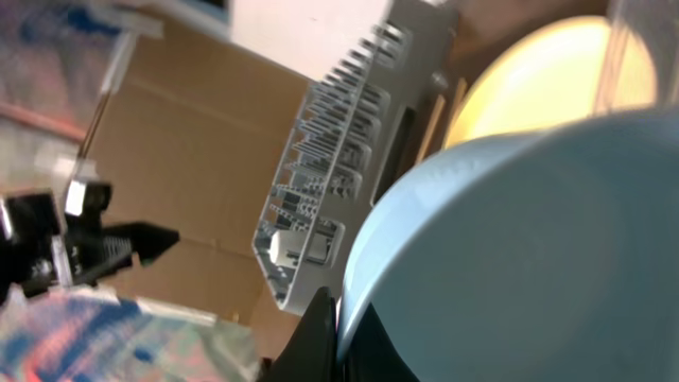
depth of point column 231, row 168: 1.064 metres.
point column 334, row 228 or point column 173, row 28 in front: Point column 334, row 228.
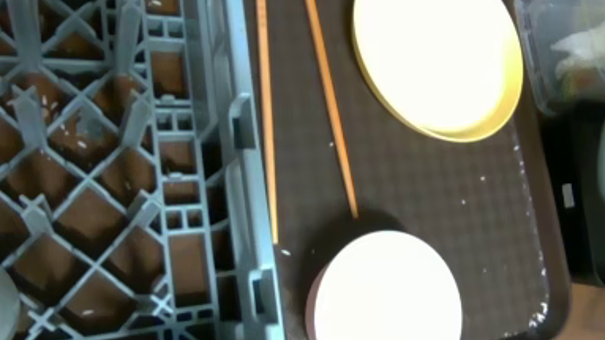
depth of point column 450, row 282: 0.371 metres.
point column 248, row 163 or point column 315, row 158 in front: Point column 248, row 163.
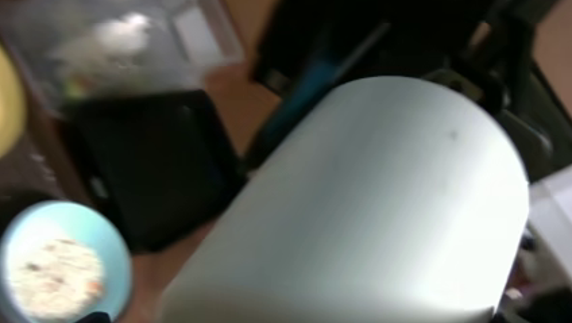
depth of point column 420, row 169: 0.090 metres.
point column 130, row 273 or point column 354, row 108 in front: Point column 354, row 108.
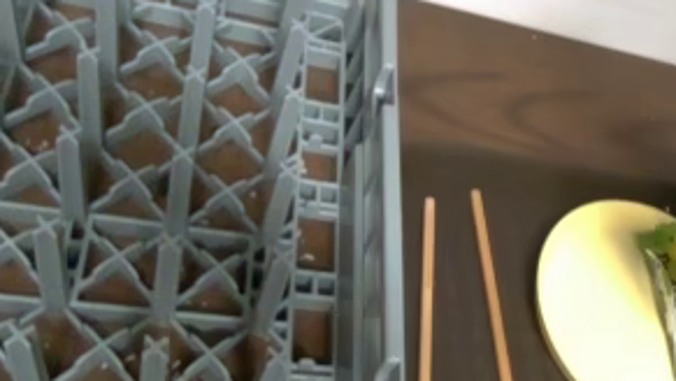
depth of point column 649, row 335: 0.510 metres.
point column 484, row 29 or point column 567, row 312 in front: Point column 567, row 312.
